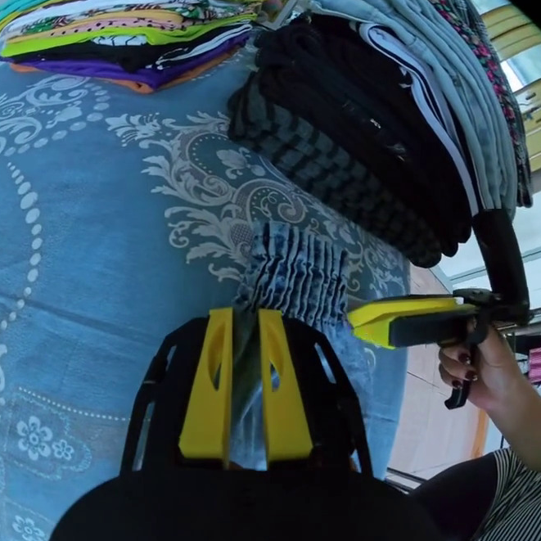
(1) Need to know how much deeper pixel (x=232, y=178) is than pixel (x=228, y=245). In cm, please.
Solution: 2.4 centimetres
(2) Could you estimate how far pixel (x=224, y=281) is from the camera (cm)?
Solution: 13.5 centimetres
(3) Please identify which of pixel (x=382, y=253) and pixel (x=218, y=258) is nearest the camera.
Solution: Pixel (x=218, y=258)
(4) Length of the straight line joining pixel (x=294, y=203) and pixel (x=203, y=249) (cm)?
Solution: 9.0 centimetres
